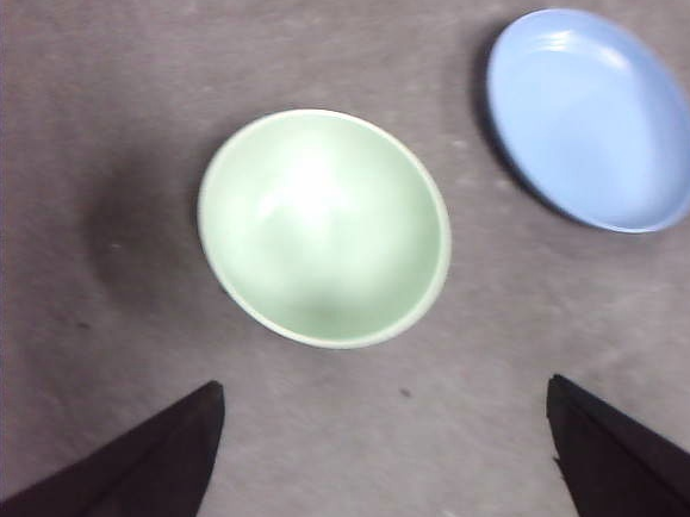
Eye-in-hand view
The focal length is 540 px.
Question: From where this photo was taken, how far away is the plate, in mm?
Answer: 459

Question: What's the camera's distance to the bowl, in mm?
Answer: 349

Question: Would a 90 millimeters slot accommodate the bowl widthwise?
Answer: no

